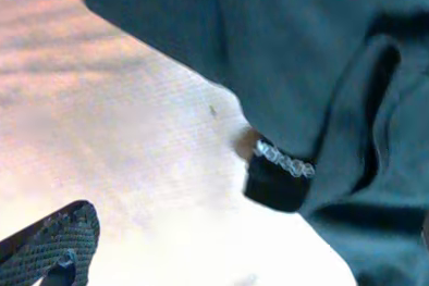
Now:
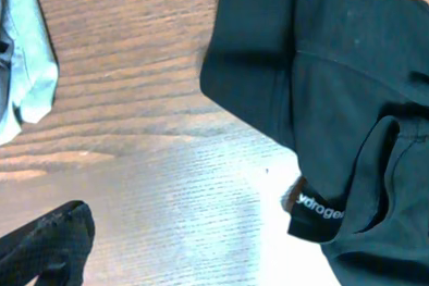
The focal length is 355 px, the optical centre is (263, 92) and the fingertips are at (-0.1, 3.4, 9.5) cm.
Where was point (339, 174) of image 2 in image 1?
[304, 125]
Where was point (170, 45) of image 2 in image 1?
out of view
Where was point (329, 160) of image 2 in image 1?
[287, 106]
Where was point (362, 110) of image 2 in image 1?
[338, 27]
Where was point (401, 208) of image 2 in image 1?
[399, 162]
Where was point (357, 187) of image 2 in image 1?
[332, 143]
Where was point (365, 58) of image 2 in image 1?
out of view
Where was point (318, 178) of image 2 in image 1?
[273, 133]
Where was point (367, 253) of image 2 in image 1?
[354, 205]
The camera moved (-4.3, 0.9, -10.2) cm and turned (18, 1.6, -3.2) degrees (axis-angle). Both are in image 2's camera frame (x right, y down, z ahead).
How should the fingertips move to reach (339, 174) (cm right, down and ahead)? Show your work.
Same point in image 1: (304, 125)
Lens distortion: small
Corrected for the turn = (304, 125) rotated by (-18, -1.6, 3.2) degrees = (292, 247)
Shift in y = 247 - 174 = 73 px
Pixels from centre = 247 - 92 = 155 px
Depth = (focal length * move down - pixels from centre * move ahead) / shift = (355 * 0.9 - 155 * (-10.2)) / 73 = (319.5 - (-1581)) / 73 = 1900.5 / 73 = 26.0 cm
Right of the camera = (x - centre x) * depth / focal length = (339 - 263) * 26.0 / 355 = 5.6 cm
Down from the camera = (y - centre y) * depth / focal length = (174 - 92) * 26.0 / 355 = 6.0 cm
Offset = (right, down, depth) - fingertips = (5.6, 6.0, 26.0) - (-0.1, 3.4, 9.5) = (5.7, 2.6, 16.5) cm
Between the fingers? no
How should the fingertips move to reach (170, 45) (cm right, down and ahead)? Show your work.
Same point in image 1: out of view, so can't triangulate
Estimated depth ≈ 28.5 cm
Right of the camera = (x - centre x) * depth / focal length = (170 - 263) * 28.5 / 355 = -7.5 cm
Down from the camera = (y - centre y) * depth / focal length = (45 - 92) * 28.5 / 355 = -3.8 cm
Offset = (right, down, depth) - fingertips = (-7.5, -3.8, 28.5) - (-0.1, 3.4, 9.5) = (-7.4, -7.2, 19.0) cm
Between the fingers? no
